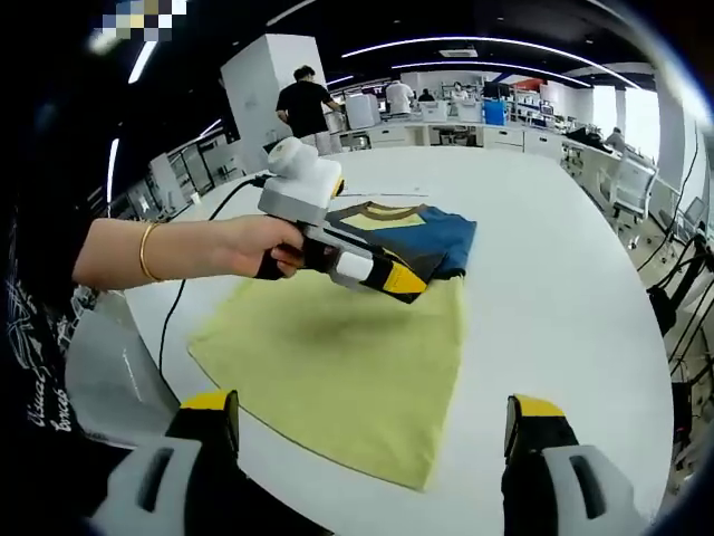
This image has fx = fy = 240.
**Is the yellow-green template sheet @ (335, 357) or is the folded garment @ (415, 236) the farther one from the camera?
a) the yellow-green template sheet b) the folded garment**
b

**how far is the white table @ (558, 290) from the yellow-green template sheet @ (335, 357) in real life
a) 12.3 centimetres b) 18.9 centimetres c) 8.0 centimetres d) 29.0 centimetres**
d

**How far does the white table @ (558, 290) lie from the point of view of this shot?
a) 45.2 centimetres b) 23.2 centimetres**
b

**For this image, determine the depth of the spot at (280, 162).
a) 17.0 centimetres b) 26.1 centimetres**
a

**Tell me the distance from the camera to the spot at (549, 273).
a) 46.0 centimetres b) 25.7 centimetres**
b

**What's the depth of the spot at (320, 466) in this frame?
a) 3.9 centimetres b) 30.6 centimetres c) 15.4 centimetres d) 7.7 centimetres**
c

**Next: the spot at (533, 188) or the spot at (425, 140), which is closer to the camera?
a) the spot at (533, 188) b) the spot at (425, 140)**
a

